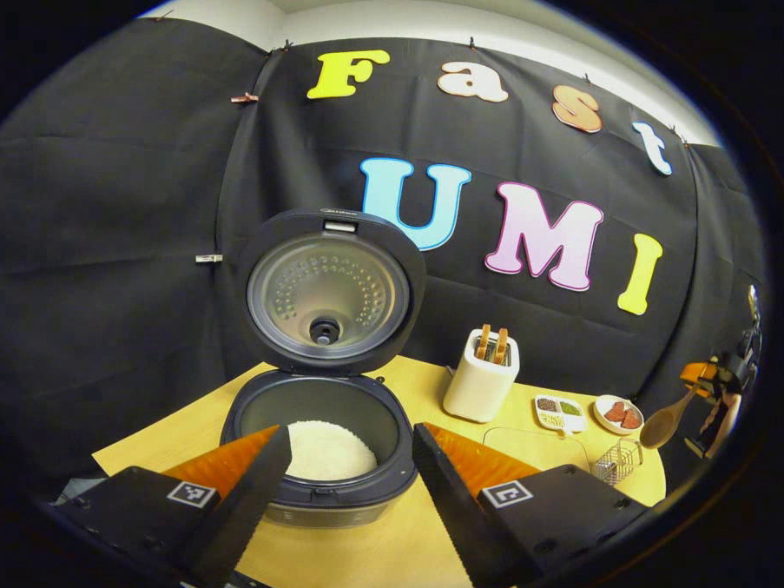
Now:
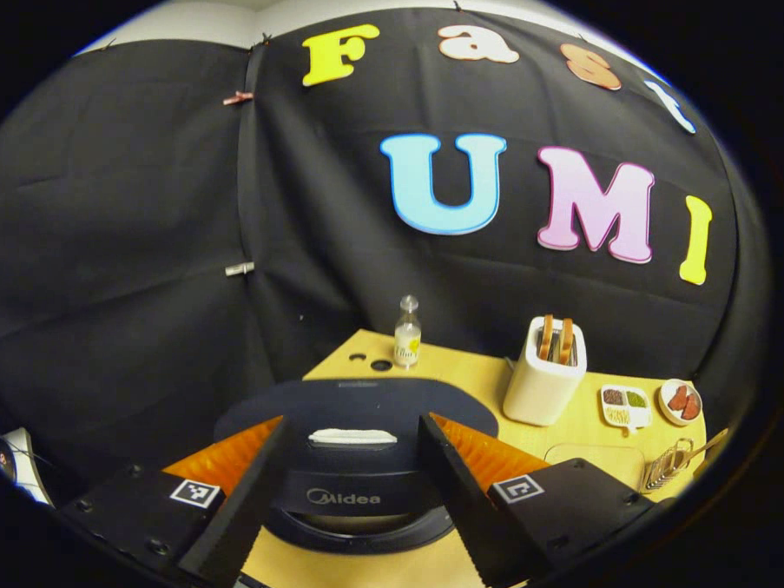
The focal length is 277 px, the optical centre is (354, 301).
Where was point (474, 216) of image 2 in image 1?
[431, 237]
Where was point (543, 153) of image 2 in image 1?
[503, 187]
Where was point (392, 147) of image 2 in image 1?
[371, 167]
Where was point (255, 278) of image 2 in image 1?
[221, 269]
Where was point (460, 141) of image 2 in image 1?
[431, 169]
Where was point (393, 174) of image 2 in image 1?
[366, 191]
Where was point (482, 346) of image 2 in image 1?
[424, 349]
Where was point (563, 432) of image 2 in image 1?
[500, 430]
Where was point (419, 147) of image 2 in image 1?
[395, 170]
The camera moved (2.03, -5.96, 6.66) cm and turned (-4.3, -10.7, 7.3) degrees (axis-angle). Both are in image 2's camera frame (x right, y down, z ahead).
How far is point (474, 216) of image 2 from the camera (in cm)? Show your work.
In image 1: (431, 237)
Lens distortion: too large to triangulate
Depth by eye: about 62.1 cm
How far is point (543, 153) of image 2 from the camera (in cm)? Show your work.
In image 1: (503, 187)
Lens distortion: too large to triangulate
Depth by eye: about 46.5 cm
